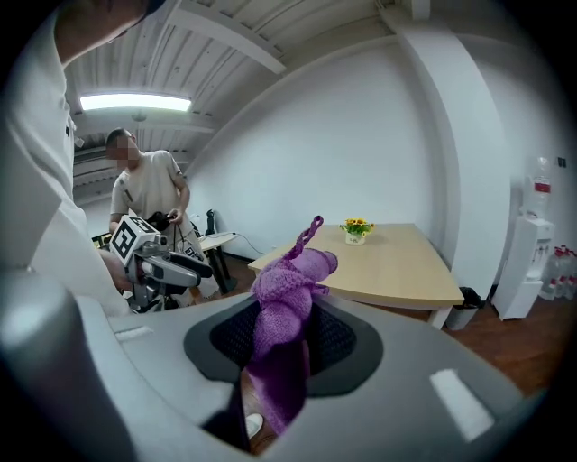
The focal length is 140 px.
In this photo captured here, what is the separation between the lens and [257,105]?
4.893 feet

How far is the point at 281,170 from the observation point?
1.57 metres

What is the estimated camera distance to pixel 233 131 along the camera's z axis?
75.13 inches

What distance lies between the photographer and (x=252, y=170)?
73.21 inches

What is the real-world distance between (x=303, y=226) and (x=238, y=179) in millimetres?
1381

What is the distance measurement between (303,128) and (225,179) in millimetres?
1730

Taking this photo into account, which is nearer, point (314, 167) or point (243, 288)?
point (314, 167)

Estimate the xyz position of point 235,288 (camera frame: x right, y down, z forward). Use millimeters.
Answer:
(-724, 826, 1716)

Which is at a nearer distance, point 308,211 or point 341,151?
point 341,151

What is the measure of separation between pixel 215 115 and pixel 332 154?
2.46 m

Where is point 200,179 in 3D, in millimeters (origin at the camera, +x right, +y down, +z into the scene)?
(-2315, -1293, 3119)

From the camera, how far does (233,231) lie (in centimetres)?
262.6

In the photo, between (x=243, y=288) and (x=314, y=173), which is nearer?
(x=314, y=173)

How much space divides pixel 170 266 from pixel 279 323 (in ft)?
0.65

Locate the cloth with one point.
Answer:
[288,307]

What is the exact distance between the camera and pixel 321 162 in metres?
1.26

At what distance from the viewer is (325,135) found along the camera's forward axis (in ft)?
3.76

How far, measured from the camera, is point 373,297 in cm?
35.2
